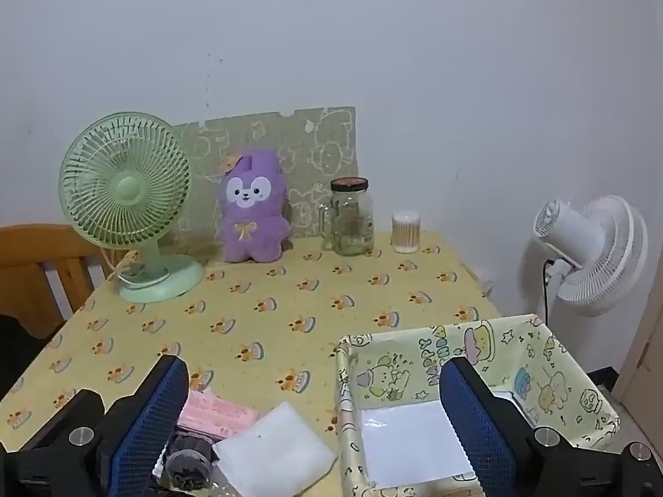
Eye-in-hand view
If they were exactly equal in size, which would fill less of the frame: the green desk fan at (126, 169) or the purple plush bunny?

the purple plush bunny

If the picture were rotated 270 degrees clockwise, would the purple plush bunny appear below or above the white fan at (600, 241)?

below

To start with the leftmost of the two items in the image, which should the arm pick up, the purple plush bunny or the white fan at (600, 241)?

the purple plush bunny

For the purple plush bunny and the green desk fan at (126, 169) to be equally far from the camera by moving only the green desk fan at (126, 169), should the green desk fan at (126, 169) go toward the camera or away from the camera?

away from the camera

